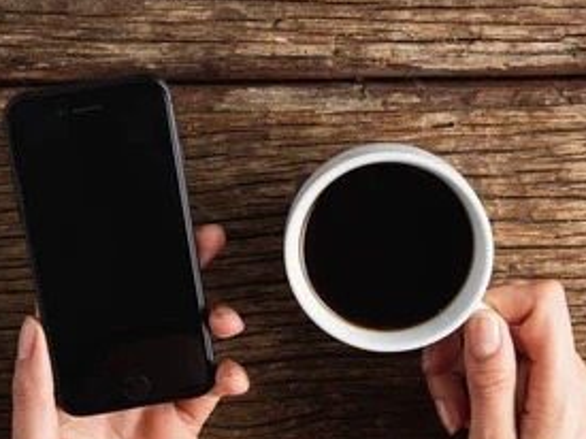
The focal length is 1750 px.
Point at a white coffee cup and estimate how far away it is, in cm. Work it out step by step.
Location: (408, 333)
Opposite edges: (331, 158), (442, 337)
Apparent span = √((442 − 331)² + (337 − 158)²) = 211 px
Real span ≈ 8.5 cm
Distance = focal length × real span ÷ apparent span = 1750 × 8.5 ÷ 211 = 70.5 cm
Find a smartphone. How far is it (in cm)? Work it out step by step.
Location: (111, 244)
Opposite edges: (82, 86), (141, 405)
Apparent span = √((141 − 82)² + (405 − 86)²) = 324 px
Real span ≈ 13.6 cm
Distance = focal length × real span ÷ apparent span = 1750 × 13.6 ÷ 324 = 73.5 cm
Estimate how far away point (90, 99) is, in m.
0.724
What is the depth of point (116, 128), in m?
0.727
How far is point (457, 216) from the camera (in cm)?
71.2
